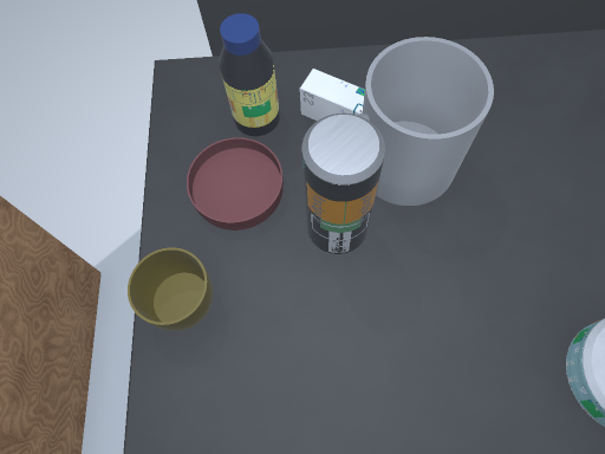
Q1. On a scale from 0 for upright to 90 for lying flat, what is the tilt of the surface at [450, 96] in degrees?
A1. 0

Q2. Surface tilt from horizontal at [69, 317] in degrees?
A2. 90

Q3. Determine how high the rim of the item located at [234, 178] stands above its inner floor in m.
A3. 0.014

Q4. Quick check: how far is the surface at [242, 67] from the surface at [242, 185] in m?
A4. 0.105

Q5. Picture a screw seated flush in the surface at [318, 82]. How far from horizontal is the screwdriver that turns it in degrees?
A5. 90

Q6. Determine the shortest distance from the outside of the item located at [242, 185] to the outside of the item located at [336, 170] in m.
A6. 0.029

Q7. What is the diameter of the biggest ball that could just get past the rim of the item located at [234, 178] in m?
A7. 0.082

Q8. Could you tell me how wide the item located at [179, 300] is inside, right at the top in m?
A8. 0.057

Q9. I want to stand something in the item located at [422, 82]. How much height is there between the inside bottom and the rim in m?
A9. 0.103

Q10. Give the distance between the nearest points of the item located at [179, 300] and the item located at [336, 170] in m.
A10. 0.089

